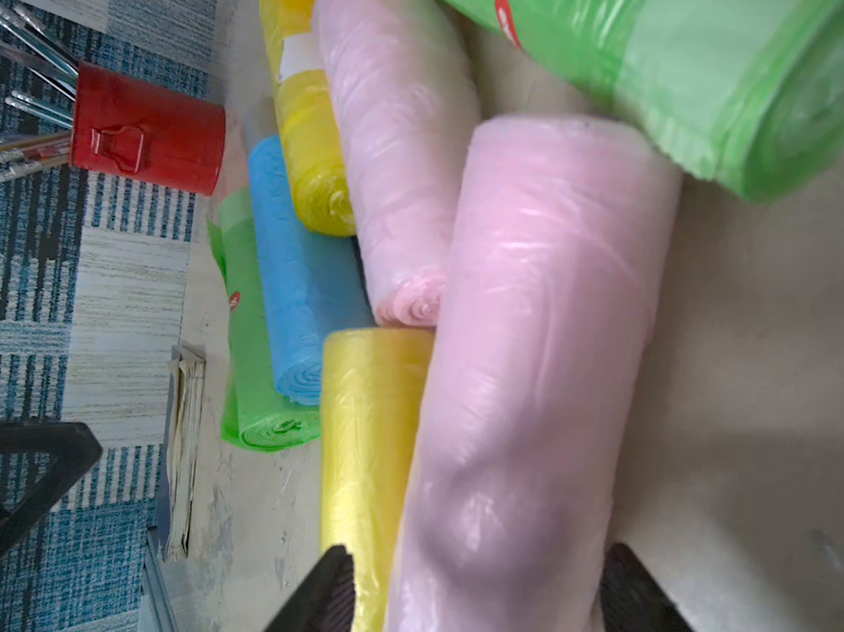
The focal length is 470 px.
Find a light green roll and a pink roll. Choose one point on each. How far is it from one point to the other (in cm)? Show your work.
Light green roll: at (739, 18), depth ≈ 7.5 cm
Pink roll: at (568, 194), depth ≈ 9.2 cm
Gap in the image plane ≈ 3.3 cm
Depth gap = 9.2 − 7.5 = 1.7 cm
Total distance = √(gap in the image plane² + depth gap²) = √(3.3² + 1.7²) = 3.7 cm
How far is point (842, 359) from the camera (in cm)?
9.4
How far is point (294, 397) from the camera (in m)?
0.220
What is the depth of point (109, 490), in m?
0.601
